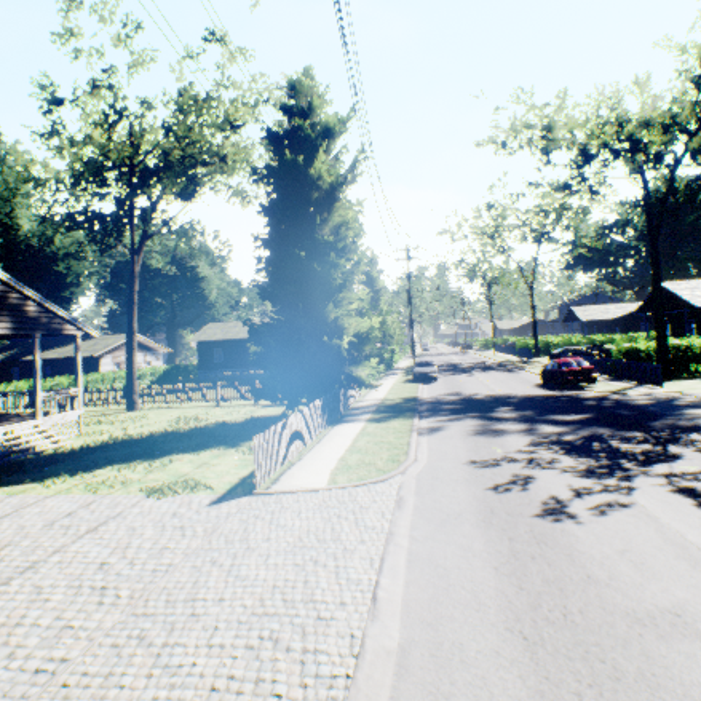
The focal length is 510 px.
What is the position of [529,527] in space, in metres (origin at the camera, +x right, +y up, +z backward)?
(3.08, -3.04, -9.29)

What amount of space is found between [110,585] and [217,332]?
52.9 metres

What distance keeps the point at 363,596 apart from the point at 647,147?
40.1 m

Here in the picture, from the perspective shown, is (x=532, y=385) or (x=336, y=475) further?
(x=532, y=385)

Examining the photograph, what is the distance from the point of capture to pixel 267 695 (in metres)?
5.19

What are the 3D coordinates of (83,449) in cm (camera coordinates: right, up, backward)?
(-992, -362, -1882)

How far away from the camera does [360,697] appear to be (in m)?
5.17

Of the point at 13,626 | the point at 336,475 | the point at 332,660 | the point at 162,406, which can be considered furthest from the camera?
the point at 162,406

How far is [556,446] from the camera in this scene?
15.5 m

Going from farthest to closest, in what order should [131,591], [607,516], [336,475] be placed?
[336,475] → [607,516] → [131,591]

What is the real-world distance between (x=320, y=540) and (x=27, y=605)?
4.38 metres

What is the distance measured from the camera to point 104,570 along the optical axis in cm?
831

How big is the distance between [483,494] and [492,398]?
16826 mm

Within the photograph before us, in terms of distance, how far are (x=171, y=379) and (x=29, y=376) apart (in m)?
15.6

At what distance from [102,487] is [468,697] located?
11.2m

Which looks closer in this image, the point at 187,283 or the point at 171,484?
the point at 171,484

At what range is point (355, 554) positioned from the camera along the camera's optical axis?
8415 millimetres

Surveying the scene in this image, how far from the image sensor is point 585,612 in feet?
21.5

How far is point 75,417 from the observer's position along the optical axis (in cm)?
2239

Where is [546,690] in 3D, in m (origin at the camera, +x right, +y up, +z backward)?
(1.84, -3.20, -5.20)

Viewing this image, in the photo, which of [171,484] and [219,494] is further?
[171,484]

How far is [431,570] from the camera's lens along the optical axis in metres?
7.79

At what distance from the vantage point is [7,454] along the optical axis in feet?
61.0
